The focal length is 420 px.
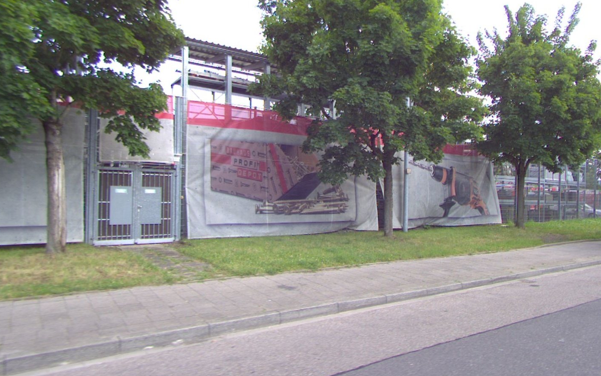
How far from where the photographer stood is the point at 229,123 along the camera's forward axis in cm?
1312

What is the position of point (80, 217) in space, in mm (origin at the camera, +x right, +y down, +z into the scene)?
(-5632, 721, 10697)

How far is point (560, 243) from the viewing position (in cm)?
1344

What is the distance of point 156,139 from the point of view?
1174 cm

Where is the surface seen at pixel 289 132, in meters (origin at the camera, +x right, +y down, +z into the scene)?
(-0.38, -1.82, 14.33)

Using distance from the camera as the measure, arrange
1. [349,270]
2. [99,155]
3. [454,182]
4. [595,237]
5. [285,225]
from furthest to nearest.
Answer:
[454,182] > [595,237] > [285,225] > [99,155] > [349,270]

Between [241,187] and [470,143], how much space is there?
10812 millimetres

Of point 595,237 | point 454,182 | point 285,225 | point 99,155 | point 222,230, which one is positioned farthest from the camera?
point 454,182

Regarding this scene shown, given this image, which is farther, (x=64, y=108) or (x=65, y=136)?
(x=65, y=136)

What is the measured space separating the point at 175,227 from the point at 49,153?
14.2 ft

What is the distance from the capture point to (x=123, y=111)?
1142 centimetres

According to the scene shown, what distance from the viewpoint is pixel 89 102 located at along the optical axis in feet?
29.0

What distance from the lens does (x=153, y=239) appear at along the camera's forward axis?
39.1ft

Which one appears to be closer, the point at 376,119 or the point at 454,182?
the point at 376,119

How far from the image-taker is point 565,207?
28.7m

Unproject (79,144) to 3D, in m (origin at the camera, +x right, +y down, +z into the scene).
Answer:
(-5.71, -1.09, 10.82)

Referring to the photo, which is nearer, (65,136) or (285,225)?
(65,136)

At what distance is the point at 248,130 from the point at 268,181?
170cm

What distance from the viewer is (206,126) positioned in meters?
12.7

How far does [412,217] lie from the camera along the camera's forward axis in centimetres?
1784

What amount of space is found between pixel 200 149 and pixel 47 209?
4.28 m

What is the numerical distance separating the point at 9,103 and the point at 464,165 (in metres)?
18.0

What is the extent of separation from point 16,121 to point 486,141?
54.8 ft
